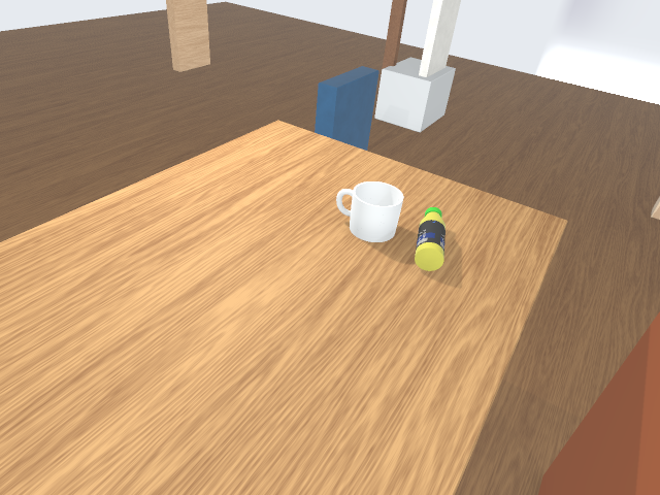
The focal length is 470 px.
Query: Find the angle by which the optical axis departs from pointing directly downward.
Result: 54°
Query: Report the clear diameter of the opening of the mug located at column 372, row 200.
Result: 78 millimetres
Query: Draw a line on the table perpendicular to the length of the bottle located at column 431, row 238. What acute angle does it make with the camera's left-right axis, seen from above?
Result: 9°
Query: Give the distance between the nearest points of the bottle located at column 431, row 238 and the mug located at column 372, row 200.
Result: 36 millimetres
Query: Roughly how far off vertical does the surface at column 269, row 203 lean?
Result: 90°
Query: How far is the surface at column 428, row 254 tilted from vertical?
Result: 1°
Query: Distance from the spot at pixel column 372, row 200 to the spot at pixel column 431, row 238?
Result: 144 millimetres
